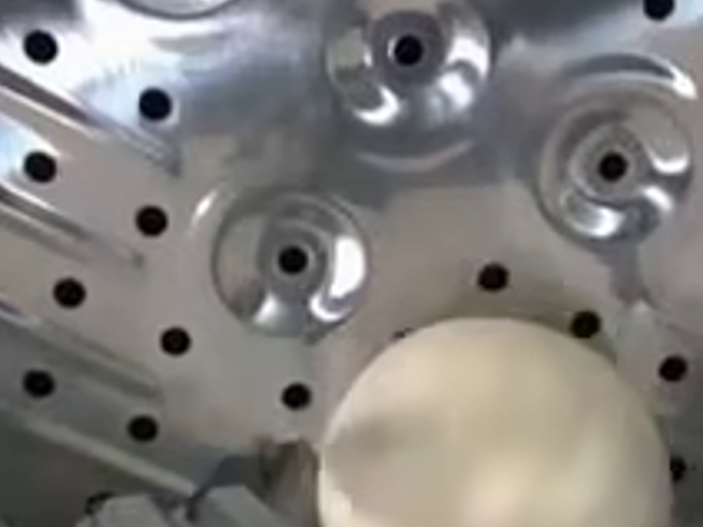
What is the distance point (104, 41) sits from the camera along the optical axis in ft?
0.727

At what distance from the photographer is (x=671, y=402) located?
24.8 centimetres

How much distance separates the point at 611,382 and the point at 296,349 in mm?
70

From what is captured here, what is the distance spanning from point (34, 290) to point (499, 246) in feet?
0.329

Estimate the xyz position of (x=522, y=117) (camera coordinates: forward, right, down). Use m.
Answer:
(0.226, 0.036, -0.031)

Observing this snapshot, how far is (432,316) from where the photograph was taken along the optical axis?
24.3cm

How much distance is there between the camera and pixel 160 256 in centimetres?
23.9

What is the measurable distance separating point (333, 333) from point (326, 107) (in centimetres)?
5.1

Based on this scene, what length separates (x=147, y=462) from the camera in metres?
0.258

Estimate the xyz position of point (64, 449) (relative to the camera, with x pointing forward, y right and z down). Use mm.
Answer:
(256, -64, 42)

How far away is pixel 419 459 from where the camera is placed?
0.779 feet

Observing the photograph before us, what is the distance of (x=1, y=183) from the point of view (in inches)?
9.18

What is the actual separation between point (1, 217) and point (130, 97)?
38mm

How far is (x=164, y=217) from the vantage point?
23.6 cm

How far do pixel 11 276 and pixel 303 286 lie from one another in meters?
0.062

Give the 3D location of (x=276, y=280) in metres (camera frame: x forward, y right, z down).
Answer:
(0.241, -0.016, 0.003)

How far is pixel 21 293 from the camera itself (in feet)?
0.794
